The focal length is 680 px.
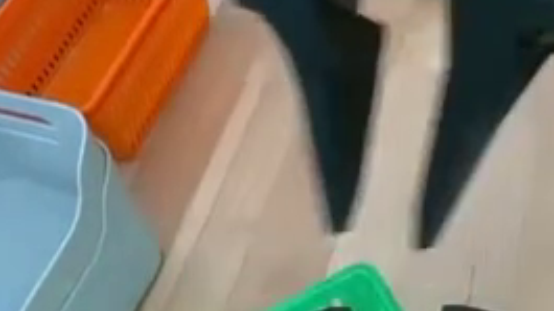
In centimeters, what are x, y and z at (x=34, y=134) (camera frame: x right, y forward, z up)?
(-13.8, 40.2, 1.1)

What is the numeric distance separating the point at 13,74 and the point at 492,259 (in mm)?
344

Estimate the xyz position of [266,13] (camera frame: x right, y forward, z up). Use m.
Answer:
(-0.003, 0.206, 0.041)

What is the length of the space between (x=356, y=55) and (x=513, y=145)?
187 mm

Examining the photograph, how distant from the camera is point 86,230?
34.0 centimetres

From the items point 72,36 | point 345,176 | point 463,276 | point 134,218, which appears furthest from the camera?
point 72,36

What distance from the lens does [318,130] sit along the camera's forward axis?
0.679 ft

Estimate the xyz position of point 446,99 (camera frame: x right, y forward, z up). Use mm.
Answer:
(46, 185, 15)

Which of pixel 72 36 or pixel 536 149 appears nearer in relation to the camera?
pixel 536 149

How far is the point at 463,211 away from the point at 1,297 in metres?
0.26

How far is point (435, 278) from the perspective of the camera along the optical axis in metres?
0.33

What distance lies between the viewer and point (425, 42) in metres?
0.44

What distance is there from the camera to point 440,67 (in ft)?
1.38

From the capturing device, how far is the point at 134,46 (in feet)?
1.37

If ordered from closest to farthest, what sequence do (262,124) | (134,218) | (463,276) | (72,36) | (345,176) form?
(345,176) → (463,276) → (134,218) → (262,124) → (72,36)

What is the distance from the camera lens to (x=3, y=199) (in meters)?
0.44

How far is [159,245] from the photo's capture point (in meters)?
0.39

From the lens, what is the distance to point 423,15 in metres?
0.45

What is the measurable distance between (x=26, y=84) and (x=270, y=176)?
204 millimetres

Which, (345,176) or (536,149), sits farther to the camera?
(536,149)

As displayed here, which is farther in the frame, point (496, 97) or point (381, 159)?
point (381, 159)

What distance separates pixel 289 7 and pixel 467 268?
0.598ft

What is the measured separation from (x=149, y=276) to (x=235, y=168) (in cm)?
8.2
